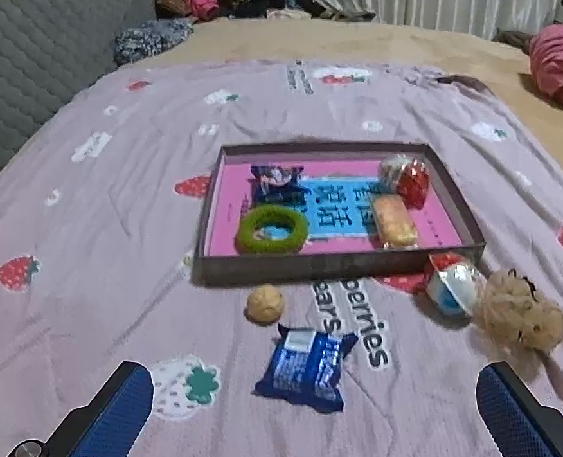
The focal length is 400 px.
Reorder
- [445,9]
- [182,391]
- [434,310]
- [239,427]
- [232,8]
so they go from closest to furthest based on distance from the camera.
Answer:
[239,427]
[182,391]
[434,310]
[232,8]
[445,9]

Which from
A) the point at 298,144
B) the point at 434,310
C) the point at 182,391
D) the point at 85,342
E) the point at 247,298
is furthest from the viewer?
the point at 298,144

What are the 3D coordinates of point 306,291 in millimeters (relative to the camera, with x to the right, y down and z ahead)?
(24, 63, 394)

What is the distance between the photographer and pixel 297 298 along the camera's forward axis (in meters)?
0.39

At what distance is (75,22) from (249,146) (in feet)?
2.74

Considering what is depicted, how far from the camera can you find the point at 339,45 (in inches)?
46.27

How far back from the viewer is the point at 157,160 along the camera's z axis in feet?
1.91

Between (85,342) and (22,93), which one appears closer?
(85,342)

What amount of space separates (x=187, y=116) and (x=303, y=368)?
54.4 centimetres

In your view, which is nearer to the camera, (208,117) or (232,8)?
(208,117)

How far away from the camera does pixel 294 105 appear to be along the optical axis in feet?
2.37

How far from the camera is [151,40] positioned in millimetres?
1172

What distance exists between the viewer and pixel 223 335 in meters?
0.35

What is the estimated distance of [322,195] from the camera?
1.664 feet

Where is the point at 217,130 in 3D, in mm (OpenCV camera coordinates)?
(-108, -164, 646)

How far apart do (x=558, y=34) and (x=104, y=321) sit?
1.18 metres

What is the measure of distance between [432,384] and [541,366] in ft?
0.37

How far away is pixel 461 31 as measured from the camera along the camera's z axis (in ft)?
8.14

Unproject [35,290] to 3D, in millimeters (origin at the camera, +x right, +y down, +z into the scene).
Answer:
(-272, 63, 373)

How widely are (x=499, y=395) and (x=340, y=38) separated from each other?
1366 mm

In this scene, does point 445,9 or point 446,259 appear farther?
point 445,9

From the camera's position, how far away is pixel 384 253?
1.275ft

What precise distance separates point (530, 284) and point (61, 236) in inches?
20.34
